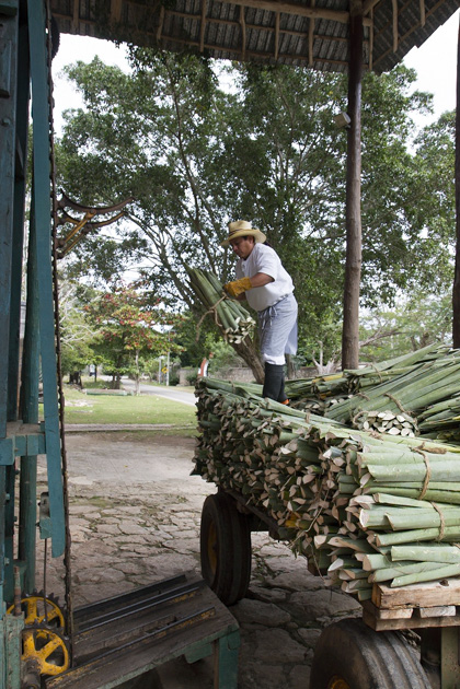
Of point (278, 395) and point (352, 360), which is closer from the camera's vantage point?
point (278, 395)

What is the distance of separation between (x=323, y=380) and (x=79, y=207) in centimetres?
205

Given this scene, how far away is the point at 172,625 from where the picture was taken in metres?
2.75

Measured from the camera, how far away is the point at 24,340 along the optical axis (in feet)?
9.41

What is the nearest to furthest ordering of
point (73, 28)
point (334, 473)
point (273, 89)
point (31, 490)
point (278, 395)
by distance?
1. point (334, 473)
2. point (31, 490)
3. point (278, 395)
4. point (73, 28)
5. point (273, 89)

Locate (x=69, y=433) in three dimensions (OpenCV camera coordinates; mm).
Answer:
(-3515, 1956, 11930)

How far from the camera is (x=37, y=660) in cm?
228

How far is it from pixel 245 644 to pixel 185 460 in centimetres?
587

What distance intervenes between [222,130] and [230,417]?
8974 mm

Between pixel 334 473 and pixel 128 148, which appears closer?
pixel 334 473

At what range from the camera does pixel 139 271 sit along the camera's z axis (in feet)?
40.0

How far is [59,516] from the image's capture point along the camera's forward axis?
7.13 feet

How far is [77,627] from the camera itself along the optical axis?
277cm

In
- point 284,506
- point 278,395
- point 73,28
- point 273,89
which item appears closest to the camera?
point 284,506

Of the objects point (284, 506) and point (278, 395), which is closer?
point (284, 506)

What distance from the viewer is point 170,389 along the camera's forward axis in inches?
1617

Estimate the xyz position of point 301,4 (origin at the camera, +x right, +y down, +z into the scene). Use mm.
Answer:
(931, -4413, 7066)

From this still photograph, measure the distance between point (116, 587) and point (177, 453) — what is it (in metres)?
5.83

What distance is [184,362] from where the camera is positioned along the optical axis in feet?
154

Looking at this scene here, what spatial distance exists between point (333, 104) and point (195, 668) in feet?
33.9

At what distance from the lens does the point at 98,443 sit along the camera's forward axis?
423 inches

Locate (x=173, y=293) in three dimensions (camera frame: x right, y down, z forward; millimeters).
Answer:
(-1246, -1125, 12031)

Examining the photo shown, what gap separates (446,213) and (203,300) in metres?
8.38
